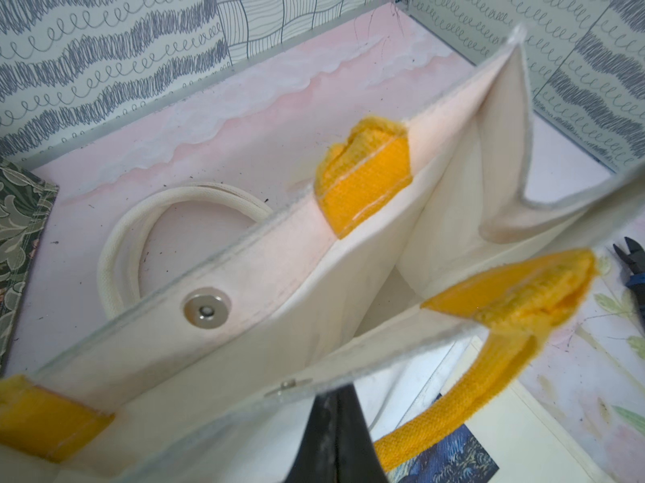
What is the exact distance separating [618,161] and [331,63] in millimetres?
505

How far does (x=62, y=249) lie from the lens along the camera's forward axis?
30.8cm

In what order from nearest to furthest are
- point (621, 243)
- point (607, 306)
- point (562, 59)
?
point (607, 306), point (621, 243), point (562, 59)

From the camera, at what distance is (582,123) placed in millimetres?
439

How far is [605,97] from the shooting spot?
39.8 cm

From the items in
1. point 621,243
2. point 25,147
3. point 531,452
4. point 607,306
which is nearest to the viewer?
point 531,452

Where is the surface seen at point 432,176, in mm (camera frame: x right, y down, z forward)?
(52, -29, 124)

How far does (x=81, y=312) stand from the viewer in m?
0.285

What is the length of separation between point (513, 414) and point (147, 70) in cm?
56.9

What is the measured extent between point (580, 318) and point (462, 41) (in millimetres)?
510

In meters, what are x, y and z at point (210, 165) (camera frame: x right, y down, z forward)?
(-0.142, -0.091, 0.354)

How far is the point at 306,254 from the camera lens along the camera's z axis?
0.327ft

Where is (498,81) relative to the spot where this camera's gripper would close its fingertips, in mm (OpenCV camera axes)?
(63, -106, 3)

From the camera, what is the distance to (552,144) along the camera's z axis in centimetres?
39.1

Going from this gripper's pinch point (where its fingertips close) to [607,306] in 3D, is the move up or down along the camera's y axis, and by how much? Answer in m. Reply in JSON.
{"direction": "down", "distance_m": 0.023}

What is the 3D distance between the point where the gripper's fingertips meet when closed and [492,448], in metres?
0.240

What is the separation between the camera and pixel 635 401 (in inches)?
10.54

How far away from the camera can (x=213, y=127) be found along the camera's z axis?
37.7cm

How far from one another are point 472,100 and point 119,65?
16.94 inches

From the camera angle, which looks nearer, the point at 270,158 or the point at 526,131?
the point at 526,131

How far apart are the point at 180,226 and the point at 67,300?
0.401ft

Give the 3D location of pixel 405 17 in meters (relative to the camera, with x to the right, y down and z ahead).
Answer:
(0.157, -0.393, 0.492)

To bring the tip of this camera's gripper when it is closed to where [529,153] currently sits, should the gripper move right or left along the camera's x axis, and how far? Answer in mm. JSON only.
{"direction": "right", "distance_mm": 66}

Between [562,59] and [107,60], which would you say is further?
[562,59]

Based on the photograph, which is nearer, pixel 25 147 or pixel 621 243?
pixel 621 243

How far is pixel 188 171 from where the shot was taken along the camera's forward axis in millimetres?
350

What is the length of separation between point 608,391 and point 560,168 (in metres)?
0.271
